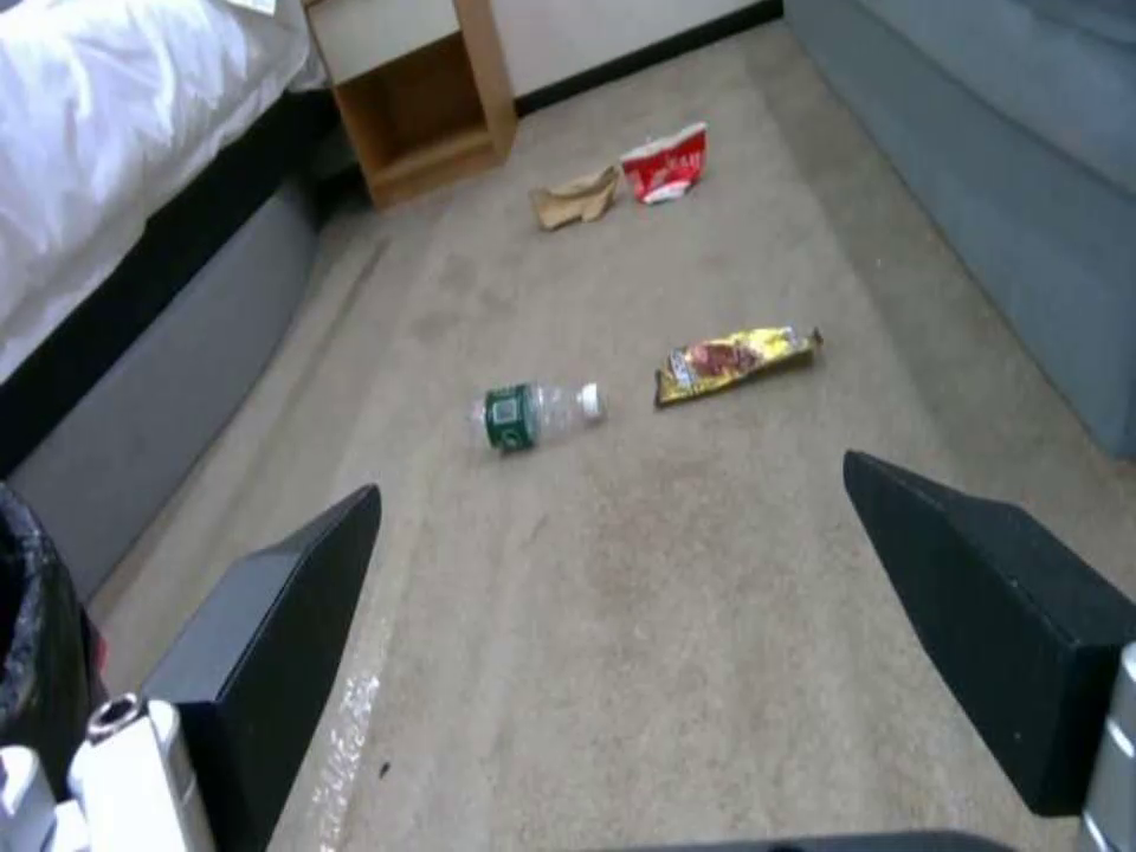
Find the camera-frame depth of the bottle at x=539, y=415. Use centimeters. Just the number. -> 76.4
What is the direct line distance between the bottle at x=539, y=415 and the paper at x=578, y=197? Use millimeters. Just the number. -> 552
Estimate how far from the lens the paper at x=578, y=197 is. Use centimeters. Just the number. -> 119.7
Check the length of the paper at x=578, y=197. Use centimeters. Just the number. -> 17.1
